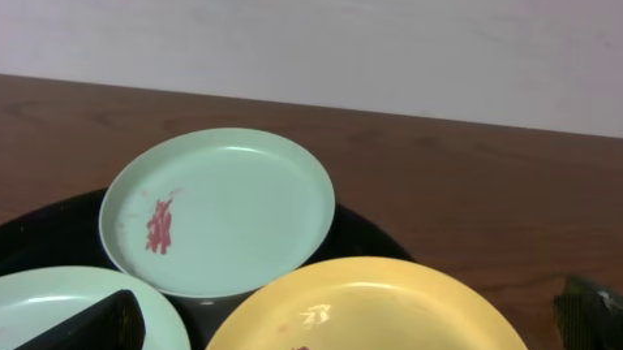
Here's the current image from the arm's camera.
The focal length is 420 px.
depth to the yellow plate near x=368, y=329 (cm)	27.3
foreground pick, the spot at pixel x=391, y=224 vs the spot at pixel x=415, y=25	spot at pixel x=391, y=224
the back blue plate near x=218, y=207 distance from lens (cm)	36.6
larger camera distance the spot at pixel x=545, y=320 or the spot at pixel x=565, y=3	spot at pixel x=565, y=3
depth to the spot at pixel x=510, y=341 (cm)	24.4
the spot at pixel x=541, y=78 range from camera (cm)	56.7
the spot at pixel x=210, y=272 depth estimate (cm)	31.8
